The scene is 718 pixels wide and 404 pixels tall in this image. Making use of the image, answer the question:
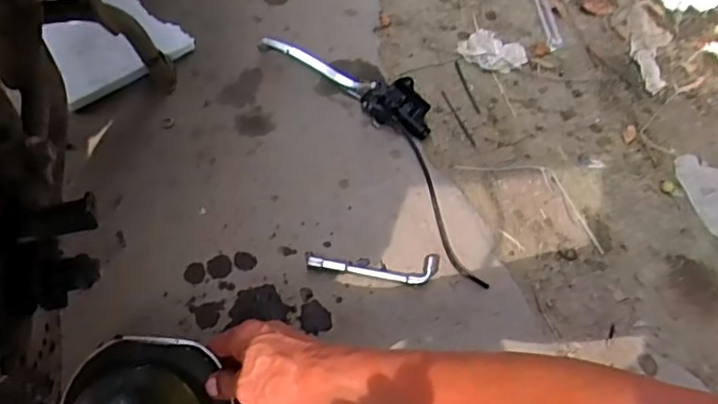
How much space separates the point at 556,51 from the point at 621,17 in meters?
0.11

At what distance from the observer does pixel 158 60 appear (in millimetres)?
683

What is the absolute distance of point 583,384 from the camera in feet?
0.98

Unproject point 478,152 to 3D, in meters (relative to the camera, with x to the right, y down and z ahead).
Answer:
(0.141, -0.058, 0.706)

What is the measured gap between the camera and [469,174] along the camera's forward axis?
694 mm

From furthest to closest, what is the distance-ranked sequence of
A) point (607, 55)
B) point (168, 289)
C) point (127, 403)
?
point (607, 55) → point (168, 289) → point (127, 403)

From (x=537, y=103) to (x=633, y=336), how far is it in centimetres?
29.2

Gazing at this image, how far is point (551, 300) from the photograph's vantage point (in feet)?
2.07

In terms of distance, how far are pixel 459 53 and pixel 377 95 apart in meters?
0.15

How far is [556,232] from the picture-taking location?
66.6 centimetres

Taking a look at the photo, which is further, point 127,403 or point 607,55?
point 607,55

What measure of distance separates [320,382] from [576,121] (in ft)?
1.57

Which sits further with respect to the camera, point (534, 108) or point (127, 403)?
point (534, 108)

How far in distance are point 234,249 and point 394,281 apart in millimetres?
175

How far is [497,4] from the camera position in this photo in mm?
800

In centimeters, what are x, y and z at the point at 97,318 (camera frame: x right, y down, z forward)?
(-26.3, 11.7, 59.6)

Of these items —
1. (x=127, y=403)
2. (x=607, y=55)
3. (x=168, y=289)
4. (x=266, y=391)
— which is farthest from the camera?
(x=607, y=55)

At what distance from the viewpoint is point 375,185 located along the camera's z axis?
0.67 meters

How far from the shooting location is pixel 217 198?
2.184 ft

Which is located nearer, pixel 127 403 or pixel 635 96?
pixel 127 403

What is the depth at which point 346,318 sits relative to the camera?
2.002 ft

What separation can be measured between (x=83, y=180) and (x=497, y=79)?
50.8 centimetres

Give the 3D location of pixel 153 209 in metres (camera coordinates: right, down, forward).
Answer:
(-0.229, 0.009, 0.661)
